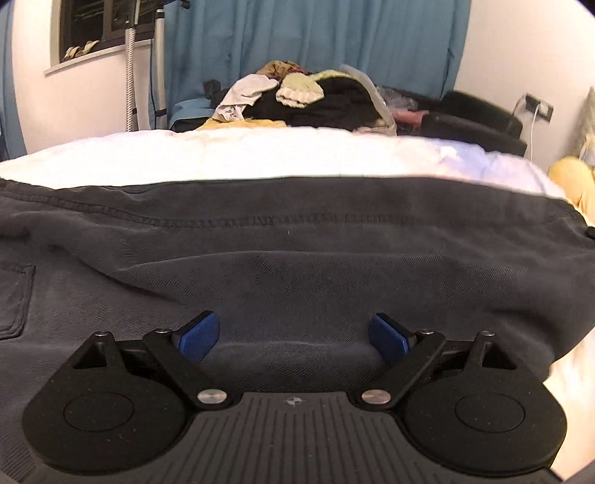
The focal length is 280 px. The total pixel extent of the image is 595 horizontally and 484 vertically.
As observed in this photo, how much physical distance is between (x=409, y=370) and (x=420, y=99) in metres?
1.719

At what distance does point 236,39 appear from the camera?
101.3cm

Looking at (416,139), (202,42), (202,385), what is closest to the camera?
(202,385)

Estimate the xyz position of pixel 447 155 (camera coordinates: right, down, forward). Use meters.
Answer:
(0.286, -0.175, 0.439)

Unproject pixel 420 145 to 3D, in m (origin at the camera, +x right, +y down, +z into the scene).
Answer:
(0.232, -0.193, 0.449)

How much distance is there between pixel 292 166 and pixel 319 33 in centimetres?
125.0

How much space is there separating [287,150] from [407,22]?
1494 mm

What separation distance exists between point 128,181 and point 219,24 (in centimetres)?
119.8

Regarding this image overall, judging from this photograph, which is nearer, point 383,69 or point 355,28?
point 355,28

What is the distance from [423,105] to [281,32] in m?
0.897

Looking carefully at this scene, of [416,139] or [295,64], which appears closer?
[416,139]

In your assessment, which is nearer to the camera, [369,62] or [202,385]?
[202,385]

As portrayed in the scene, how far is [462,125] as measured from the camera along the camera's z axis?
31.85 inches

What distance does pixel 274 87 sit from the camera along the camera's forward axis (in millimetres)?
948

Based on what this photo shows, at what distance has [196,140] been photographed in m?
0.355

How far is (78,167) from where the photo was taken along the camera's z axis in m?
0.273

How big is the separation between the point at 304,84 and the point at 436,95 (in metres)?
1.106

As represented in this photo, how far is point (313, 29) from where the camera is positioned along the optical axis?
106.3 centimetres

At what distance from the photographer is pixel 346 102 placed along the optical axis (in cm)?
91.0

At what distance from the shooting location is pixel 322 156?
13.87 inches

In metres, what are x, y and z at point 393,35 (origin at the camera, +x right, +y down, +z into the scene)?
(0.553, -1.183, 1.128)

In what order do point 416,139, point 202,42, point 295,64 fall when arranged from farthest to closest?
1. point 295,64
2. point 202,42
3. point 416,139

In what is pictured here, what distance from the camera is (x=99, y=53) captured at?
872 millimetres
